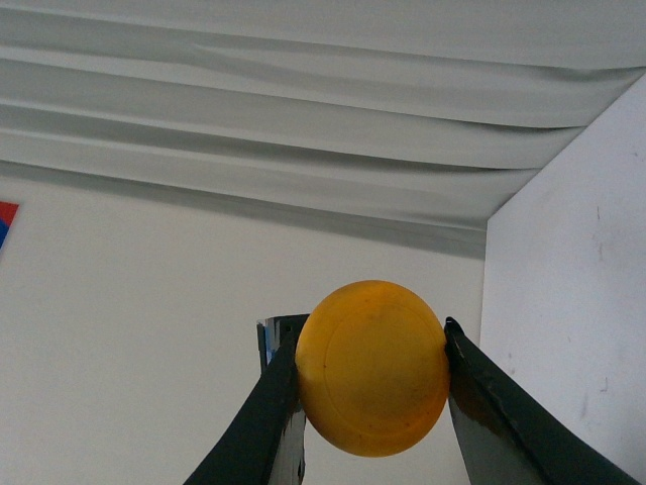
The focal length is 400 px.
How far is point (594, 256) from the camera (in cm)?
50.0
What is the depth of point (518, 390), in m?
0.075
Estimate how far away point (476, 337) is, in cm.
81.8
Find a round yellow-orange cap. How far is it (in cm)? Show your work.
Pixel: (370, 358)
Opposite edges: (364, 281), (381, 456)
Apparent span = √((381 - 364)² + (456 - 281)²) = 176 px
True span ≈ 3.8 cm
Depth = focal length · true span / apparent span = 400 · 3.8 / 176 = 8.6 cm
